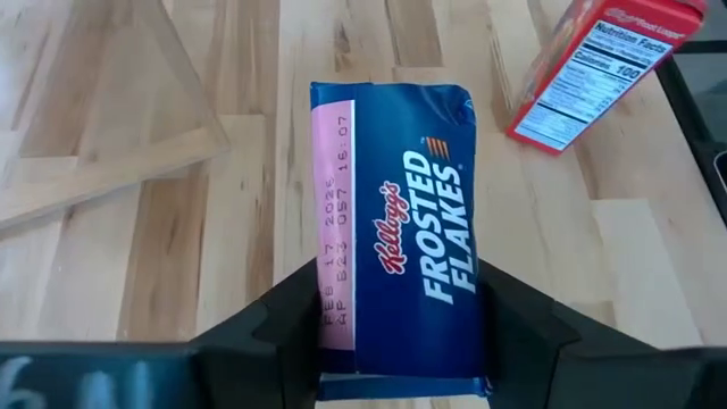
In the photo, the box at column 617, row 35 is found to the right of the gripper.
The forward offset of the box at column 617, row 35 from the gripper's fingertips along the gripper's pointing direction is 3.9 in.
